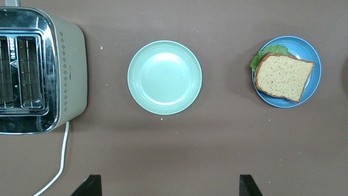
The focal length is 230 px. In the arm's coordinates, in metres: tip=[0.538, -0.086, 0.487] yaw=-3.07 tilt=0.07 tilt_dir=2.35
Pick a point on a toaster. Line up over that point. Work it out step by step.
Toaster: pixel (36, 69)
Spot straight below the gripper: (174, 88)
Offset right in the image ≈ -0.283 m
Offset up in the image ≈ 0.067 m
Image right, in the arm's axes = (cos(yaw), sin(yaw)) = (cos(-3.07), sin(-3.07)) = (-0.997, -0.072)
Image up, in the arm's axes = (-sin(yaw), cos(yaw)) = (0.072, -0.997)
Move = offset right × image right + offset up × image up = -0.283 × (-0.997, -0.072) + 0.067 × (0.072, -0.997) = (0.287, -0.046) m
Goal = tip + move = (0.538, -0.086) + (0.287, -0.046) = (0.825, -0.132) m
Length of the move = √(0.287² + (-0.046)²) = 0.291 m
Lined up before moving (within 0.02 m)? 0.291 ≥ 0.02, so no
